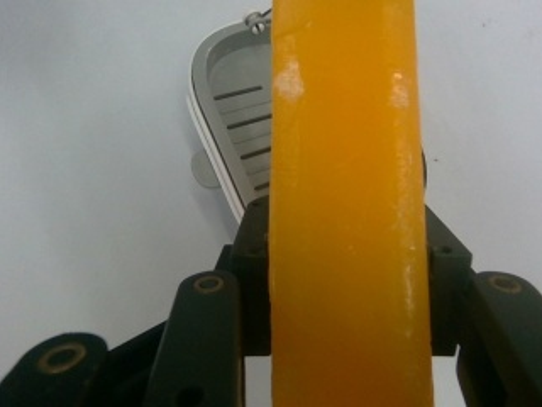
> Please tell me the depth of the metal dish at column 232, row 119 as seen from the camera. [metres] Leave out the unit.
0.177
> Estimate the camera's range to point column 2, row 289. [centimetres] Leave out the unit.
21.1
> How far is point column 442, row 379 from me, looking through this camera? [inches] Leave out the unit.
7.5
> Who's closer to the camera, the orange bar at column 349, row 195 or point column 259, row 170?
orange bar at column 349, row 195
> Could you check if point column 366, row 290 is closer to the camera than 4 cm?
No.
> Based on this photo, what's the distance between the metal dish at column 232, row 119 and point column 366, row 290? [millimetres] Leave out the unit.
128
